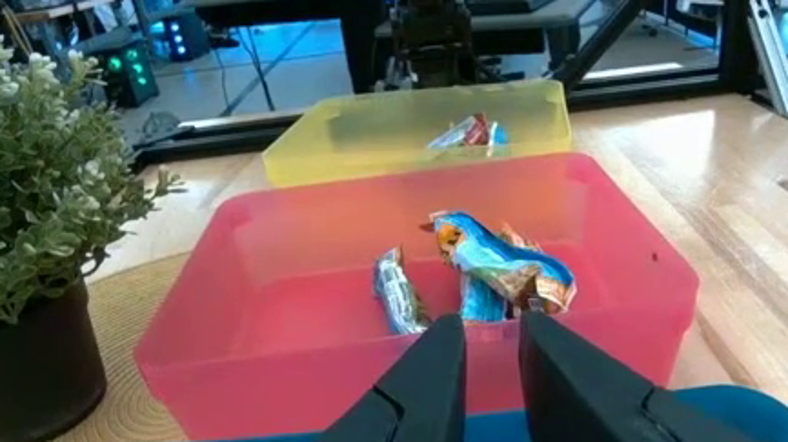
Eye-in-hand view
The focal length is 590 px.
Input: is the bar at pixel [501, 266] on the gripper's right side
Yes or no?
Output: Yes.
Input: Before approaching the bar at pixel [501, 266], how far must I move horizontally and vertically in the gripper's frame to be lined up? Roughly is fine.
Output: Move 3 centimeters right and 7 centimeters down.
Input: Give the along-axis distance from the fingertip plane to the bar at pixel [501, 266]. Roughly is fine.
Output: 19 centimeters more.
